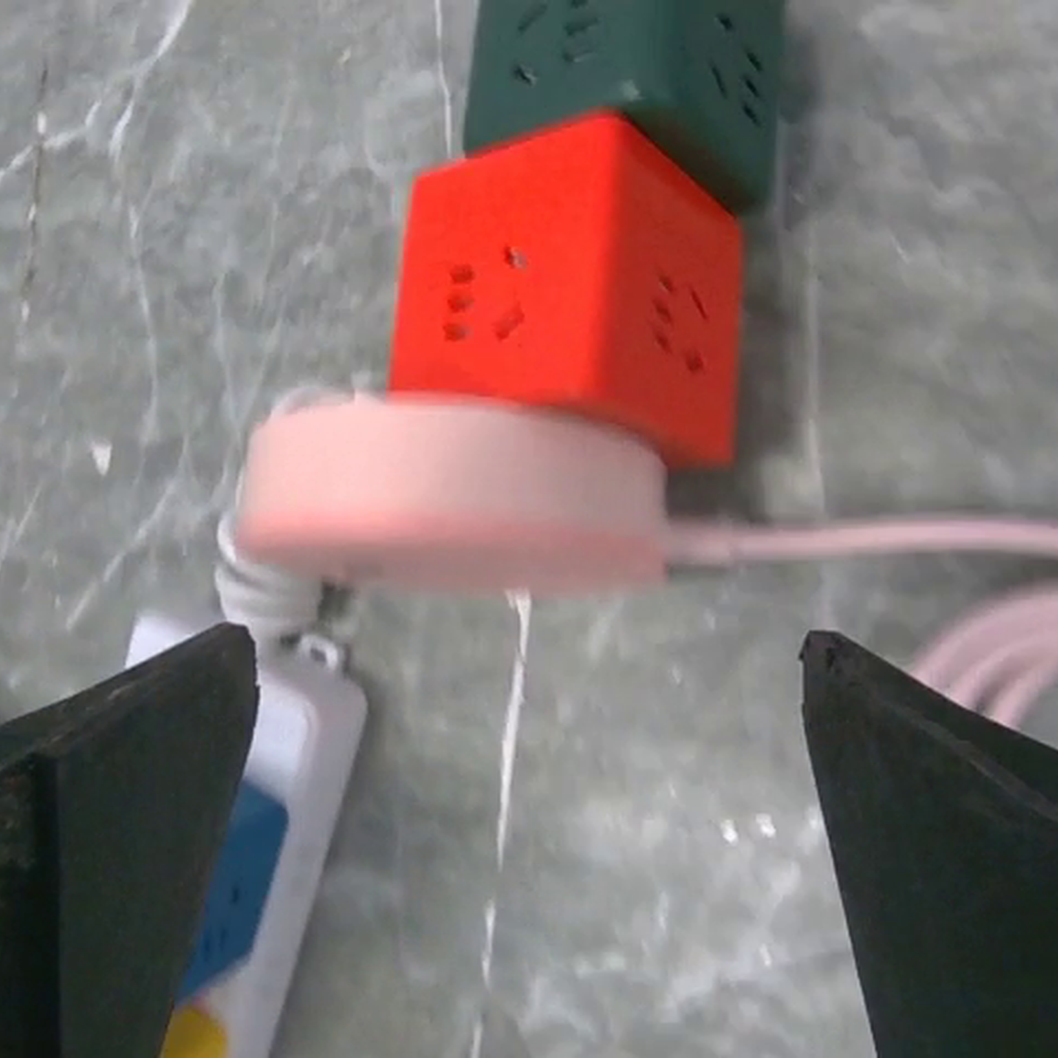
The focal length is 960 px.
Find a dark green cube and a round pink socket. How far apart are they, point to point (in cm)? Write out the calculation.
Dark green cube: at (664, 60), depth ≈ 19.2 cm
Round pink socket: at (437, 494), depth ≈ 18.2 cm
Difference in the image plane ≈ 9.8 cm
Depth difference = 19.2 - 18.2 = 1.0 cm
Distance = √(difference in the image plane² + depth difference²) = √(9.8² + 1.0²) = 9.9 cm
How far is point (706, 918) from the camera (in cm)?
26.9
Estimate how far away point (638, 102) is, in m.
0.191
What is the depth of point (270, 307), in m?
0.318
